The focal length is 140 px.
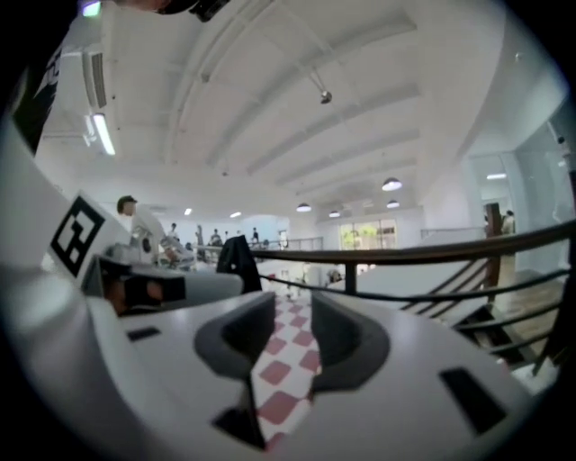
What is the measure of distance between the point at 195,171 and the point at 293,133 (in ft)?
11.76

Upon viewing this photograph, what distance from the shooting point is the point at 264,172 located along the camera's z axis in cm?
516.6

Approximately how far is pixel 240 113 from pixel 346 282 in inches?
137.87

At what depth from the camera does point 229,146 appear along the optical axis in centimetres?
307.1

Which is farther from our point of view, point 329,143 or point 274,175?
point 274,175

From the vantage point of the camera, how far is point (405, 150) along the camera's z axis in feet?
10.56

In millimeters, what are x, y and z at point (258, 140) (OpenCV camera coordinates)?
(-888, -2435, 3364)

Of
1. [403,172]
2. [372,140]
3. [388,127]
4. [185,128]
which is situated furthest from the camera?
[403,172]

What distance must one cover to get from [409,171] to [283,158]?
4983 millimetres

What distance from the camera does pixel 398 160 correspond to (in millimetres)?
3849

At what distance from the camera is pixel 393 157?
3674mm

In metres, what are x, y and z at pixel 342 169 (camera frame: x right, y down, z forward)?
(2.022, -2.236, 4.871)

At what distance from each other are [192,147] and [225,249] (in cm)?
377.1

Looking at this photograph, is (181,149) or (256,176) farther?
(256,176)

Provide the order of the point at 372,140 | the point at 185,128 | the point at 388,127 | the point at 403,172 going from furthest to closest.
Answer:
the point at 403,172
the point at 372,140
the point at 388,127
the point at 185,128

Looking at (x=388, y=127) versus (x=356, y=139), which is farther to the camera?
(x=356, y=139)

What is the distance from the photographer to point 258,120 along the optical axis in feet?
7.82

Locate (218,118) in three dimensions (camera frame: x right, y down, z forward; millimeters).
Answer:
(-1597, -2403, 2310)

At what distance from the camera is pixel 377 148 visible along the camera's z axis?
330.4cm

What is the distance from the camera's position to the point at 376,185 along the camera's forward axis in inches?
210.84

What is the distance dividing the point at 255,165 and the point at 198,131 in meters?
2.36

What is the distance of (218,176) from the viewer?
458.3cm

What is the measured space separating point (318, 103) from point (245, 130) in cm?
169.4
